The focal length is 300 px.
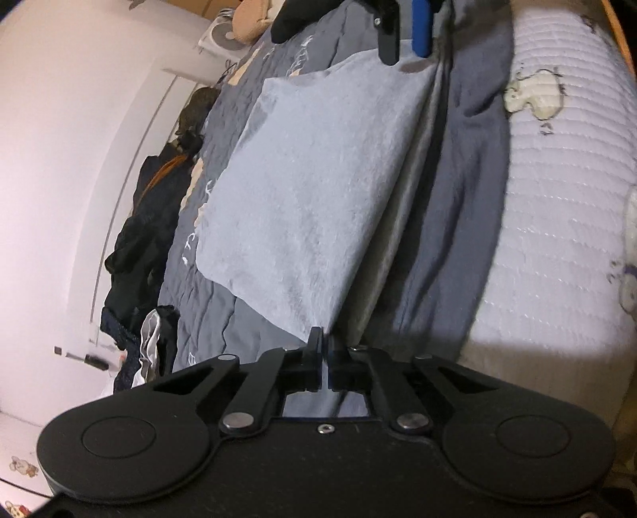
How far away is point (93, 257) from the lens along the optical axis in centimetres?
145.4

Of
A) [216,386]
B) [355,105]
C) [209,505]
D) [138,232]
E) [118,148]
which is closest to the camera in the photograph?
[209,505]

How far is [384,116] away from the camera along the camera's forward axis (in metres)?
0.185

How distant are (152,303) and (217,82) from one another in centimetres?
169.6

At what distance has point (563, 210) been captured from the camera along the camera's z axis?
0.377ft

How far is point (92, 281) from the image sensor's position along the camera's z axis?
4.836 ft

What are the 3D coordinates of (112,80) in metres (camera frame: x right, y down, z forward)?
(-1.406, -1.206, 1.290)

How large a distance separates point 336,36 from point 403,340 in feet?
1.266

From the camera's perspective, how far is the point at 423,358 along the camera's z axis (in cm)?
9.6

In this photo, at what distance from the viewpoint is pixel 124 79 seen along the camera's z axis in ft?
4.379

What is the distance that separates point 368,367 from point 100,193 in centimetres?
199.0

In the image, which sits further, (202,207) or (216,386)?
(202,207)

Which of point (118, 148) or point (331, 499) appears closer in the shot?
point (331, 499)

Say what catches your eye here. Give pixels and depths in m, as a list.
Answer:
- shirt (306,187): 0.226 m

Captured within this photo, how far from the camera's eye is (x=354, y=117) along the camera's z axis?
0.672ft

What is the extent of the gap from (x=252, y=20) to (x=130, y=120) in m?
0.963

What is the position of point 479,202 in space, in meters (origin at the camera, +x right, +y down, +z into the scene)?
(0.089, -0.036, 0.155)

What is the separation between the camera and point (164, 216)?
91.0cm
